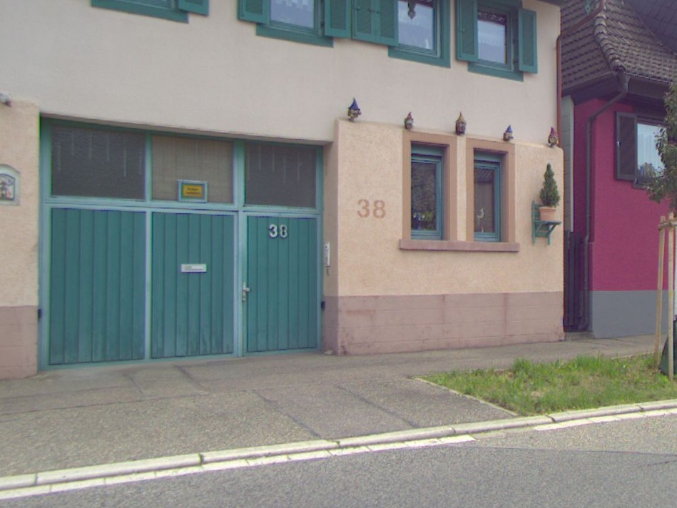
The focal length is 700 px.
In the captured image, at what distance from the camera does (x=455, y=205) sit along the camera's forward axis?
429 inches

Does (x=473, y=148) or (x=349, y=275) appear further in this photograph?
(x=473, y=148)

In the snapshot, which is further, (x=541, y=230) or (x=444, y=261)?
(x=541, y=230)

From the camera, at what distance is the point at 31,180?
876cm

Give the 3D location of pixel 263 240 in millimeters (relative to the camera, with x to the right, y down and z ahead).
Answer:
(-1014, -177, 10222)

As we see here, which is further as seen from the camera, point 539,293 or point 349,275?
point 539,293

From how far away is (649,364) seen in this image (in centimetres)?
849

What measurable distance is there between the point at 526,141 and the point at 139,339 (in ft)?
21.7

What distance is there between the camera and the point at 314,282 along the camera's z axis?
34.6ft

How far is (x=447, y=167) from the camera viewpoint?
35.6 feet

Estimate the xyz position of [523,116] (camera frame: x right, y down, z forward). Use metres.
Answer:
(3.15, -2.26, 11.69)

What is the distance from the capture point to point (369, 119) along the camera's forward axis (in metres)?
10.4

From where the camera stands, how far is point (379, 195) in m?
10.4

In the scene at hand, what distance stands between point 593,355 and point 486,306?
2.61 meters

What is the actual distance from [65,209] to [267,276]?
2621 mm

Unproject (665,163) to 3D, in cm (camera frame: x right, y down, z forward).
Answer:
(403, -108, 817)

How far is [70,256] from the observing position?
9.25 m

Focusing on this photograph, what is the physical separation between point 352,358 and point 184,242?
2.69 m

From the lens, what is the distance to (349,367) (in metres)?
8.32

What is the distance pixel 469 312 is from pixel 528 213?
6.43ft

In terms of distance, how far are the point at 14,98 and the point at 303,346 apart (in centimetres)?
462

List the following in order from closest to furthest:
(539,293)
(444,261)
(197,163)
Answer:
(197,163)
(444,261)
(539,293)

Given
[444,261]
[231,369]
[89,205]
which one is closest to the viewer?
[231,369]
